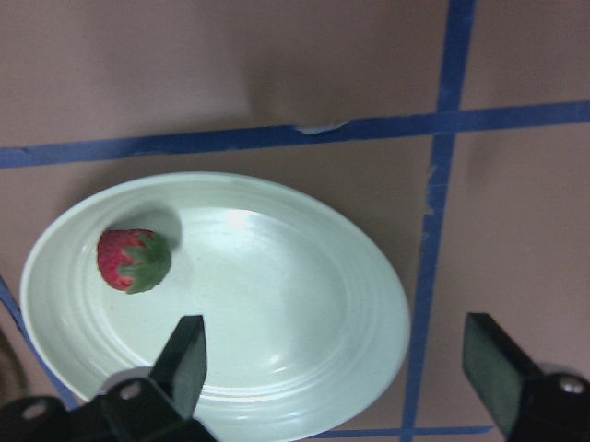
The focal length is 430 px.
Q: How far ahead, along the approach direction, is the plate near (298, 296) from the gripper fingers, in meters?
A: 0.071 m
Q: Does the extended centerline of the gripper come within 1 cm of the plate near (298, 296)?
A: no
